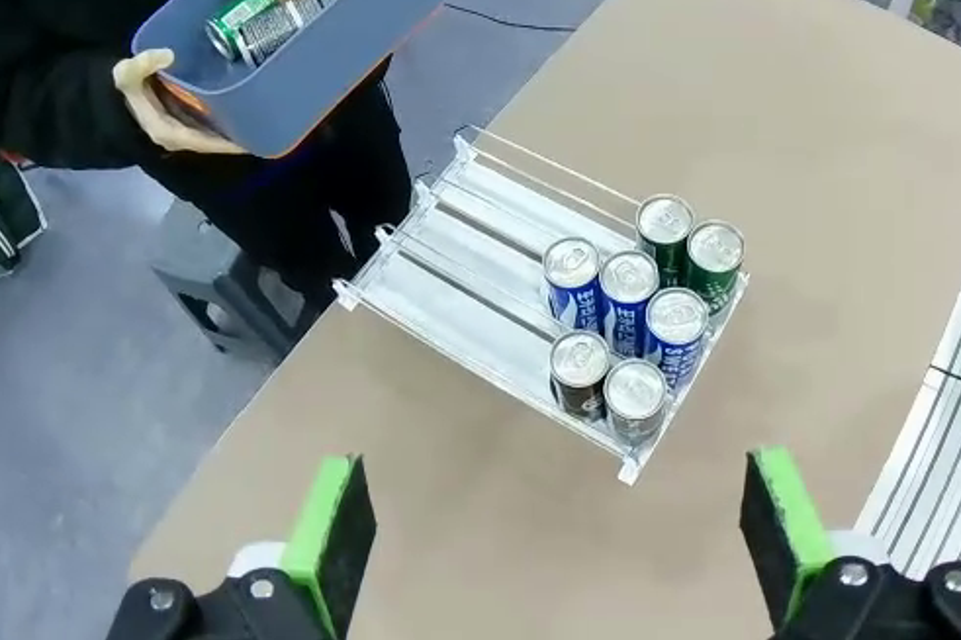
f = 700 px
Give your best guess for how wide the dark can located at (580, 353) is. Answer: ~4.7 cm.
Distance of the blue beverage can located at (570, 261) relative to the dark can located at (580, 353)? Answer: ~8.2 cm.
